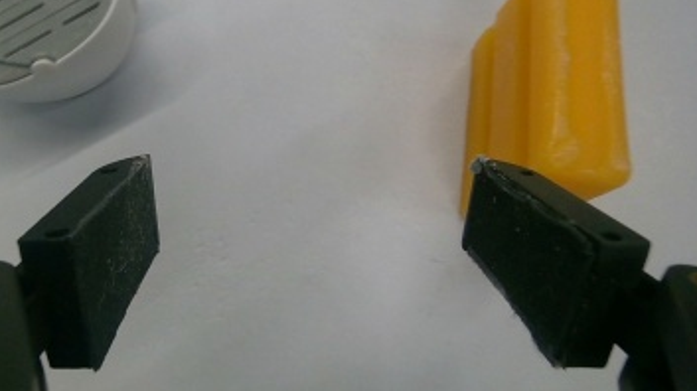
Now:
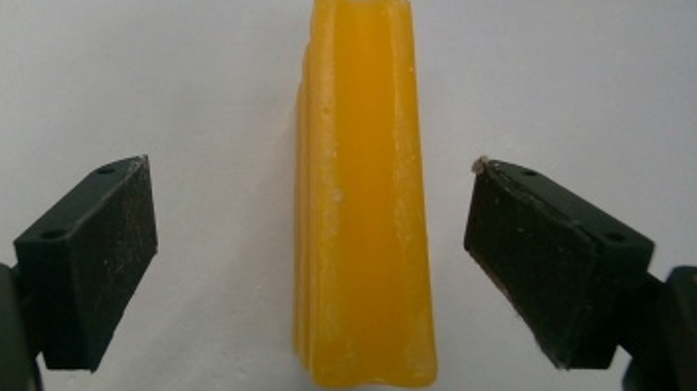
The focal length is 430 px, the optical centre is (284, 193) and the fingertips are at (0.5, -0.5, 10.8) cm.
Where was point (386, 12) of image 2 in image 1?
out of view
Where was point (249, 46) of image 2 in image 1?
[442, 3]
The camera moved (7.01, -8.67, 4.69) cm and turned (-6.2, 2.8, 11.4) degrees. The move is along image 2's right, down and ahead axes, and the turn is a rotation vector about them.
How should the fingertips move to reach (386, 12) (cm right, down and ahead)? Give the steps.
Match in image 1: out of view, so can't triangulate
Estimated depth: about 12.5 cm
Right of the camera = (x - centre x) * depth / focal length = (386 - 284) * 12.5 / 430 = 3.0 cm
Down from the camera = (y - centre y) * depth / focal length = (12 - 193) * 12.5 / 430 = -5.3 cm
From the fingertips = (right, down, depth) - fingertips = (3.0, -5.3, 12.5) - (0.5, -0.5, 10.8) = (2.5, -4.8, 1.7) cm
Would closing now pinch that exact spot? no
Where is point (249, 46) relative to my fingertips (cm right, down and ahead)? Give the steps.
Match in image 1: (442, 3)
Lens distortion: small
Without the rotation = (442, 3) rotated by (6.2, -2.8, -11.4) degrees = (380, -79)
Disparity in x = 380 - 249 = 131 px
Pixels from centre = 380 - 284 = 96 px
Depth = (focal length * move right - pixels from centre * move ahead) / disparity = (430 * 7.01 - 96 * 4.69) / 131 = (3014.3 - 450.24) / 131 = 2564.06 / 131 = 19.6 cm
Right of the camera = (x - centre x) * depth / focal length = (249 - 284) * 19.6 / 430 = -1.6 cm
Down from the camera = (y - centre y) * depth / focal length = (46 - 193) * 19.6 / 430 = -6.7 cm
From the fingertips = (right, down, depth) - fingertips = (-1.6, -6.7, 19.6) - (0.5, -0.5, 10.8) = (-2.1, -6.2, 8.8) cm
Would closing now pinch that exact spot? no
